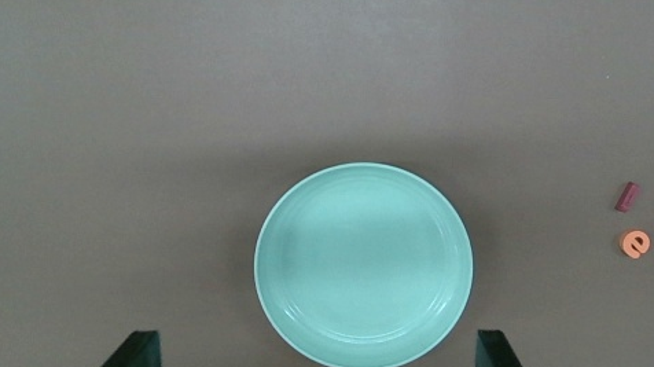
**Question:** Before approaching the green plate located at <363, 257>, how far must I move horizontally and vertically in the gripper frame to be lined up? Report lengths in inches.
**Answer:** Move 0.8 in right and 3.0 in down.

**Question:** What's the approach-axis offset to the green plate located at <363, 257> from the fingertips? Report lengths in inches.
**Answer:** About 12.9 in, forward only.

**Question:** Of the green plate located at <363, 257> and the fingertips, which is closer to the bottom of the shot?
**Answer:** The fingertips are closer to the bottom edge than the green plate located at <363, 257>.

